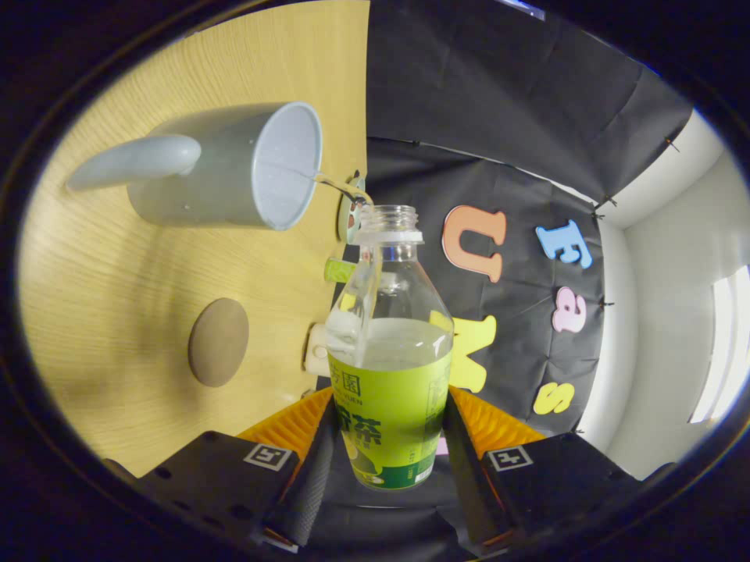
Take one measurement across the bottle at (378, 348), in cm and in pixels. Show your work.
Actual size ≈ 5.4 cm
Edges: (327, 348), (451, 348)
Size in the image = 451 − 327 = 124 px
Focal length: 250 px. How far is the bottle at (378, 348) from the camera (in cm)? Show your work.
Depth = focal length × actual size ÷ size in the image = 250 × 5.4 ÷ 124 = 10.9 cm
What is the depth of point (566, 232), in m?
1.017
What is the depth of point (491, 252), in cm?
92.8
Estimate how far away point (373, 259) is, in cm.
11.2
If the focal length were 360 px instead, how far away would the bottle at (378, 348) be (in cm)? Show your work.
Depth = focal length × actual size ÷ size in the image = 360 × 5.4 ÷ 124 = 15.7 cm
